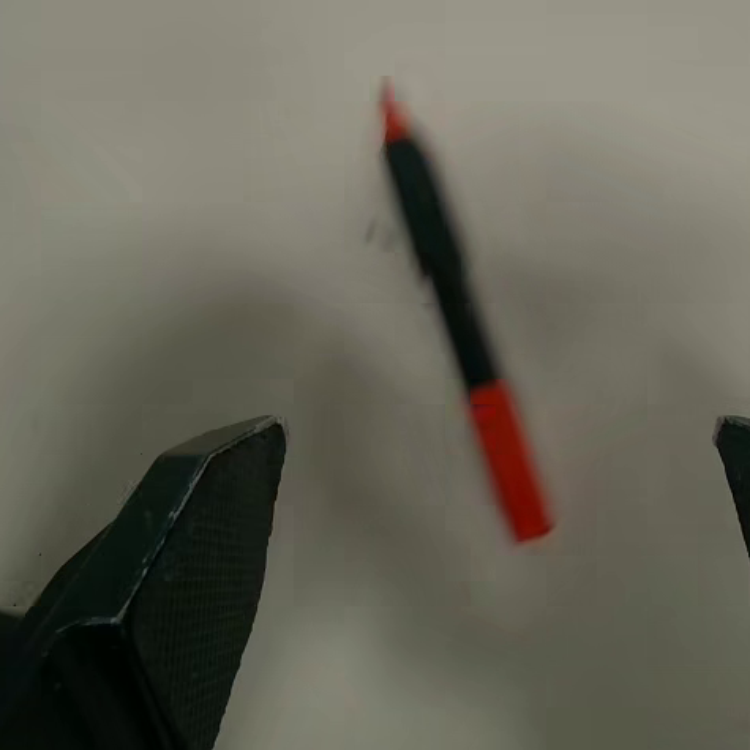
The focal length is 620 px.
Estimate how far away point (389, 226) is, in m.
0.145
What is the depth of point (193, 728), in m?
0.065
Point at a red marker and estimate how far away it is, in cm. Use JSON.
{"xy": [433, 237], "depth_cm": 14.3}
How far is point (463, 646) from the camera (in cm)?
12.6
